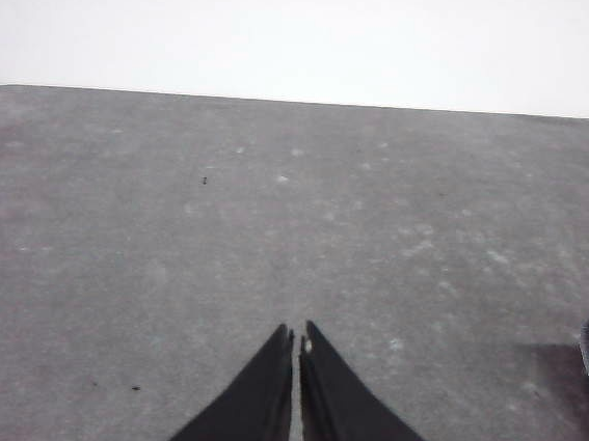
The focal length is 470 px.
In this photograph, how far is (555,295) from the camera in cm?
34.7

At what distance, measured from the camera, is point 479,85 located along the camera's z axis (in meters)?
0.701

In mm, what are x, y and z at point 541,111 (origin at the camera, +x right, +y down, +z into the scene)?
(376, -166, 724)

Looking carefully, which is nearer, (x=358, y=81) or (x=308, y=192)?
(x=308, y=192)

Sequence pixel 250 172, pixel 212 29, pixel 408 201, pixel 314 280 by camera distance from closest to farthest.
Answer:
pixel 314 280 < pixel 408 201 < pixel 250 172 < pixel 212 29

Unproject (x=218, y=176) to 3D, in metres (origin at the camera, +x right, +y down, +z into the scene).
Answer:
(-0.077, -0.044, 0.477)

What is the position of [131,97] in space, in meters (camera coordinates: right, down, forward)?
(-0.234, -0.177, 0.681)

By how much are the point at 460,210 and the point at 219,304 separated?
259 millimetres

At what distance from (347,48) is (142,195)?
1.276ft

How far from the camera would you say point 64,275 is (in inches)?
12.89

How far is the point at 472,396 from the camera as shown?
0.262m

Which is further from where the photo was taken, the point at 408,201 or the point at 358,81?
the point at 358,81

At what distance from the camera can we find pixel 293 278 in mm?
342

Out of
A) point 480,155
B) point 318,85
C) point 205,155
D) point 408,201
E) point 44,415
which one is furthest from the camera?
point 318,85

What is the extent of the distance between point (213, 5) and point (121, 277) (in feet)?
1.478

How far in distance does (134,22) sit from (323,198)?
40.0cm

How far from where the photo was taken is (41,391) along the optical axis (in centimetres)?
24.5

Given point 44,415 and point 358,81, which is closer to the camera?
point 44,415

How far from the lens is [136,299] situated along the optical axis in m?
0.311

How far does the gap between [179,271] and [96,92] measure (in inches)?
17.97

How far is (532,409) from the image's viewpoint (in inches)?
10.11

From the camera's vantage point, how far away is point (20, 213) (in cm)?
39.1

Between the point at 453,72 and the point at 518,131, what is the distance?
126 mm
